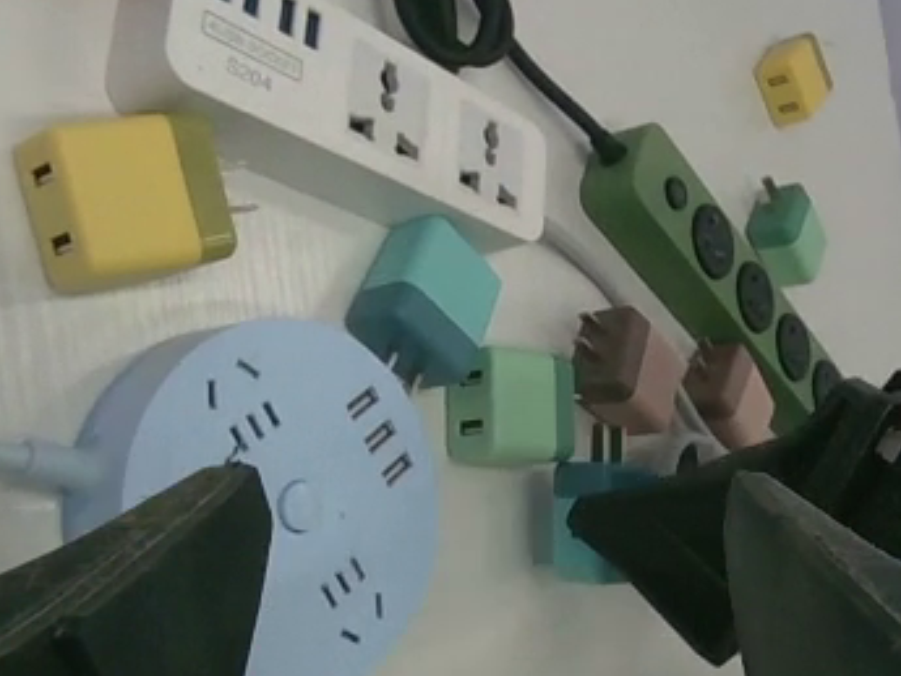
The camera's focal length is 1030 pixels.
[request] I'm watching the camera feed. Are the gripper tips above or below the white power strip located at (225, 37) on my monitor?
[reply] Below.
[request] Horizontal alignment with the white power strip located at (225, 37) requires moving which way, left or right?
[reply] left
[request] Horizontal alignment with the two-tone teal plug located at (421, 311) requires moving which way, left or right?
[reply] left
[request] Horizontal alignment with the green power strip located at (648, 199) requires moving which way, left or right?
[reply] right
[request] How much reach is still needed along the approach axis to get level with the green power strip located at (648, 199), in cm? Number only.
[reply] 25.8
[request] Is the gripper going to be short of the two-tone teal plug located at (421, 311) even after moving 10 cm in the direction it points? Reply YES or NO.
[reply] YES.
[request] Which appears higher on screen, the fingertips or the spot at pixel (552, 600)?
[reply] The fingertips.
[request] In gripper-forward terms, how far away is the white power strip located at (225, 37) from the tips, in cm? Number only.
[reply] 16.6
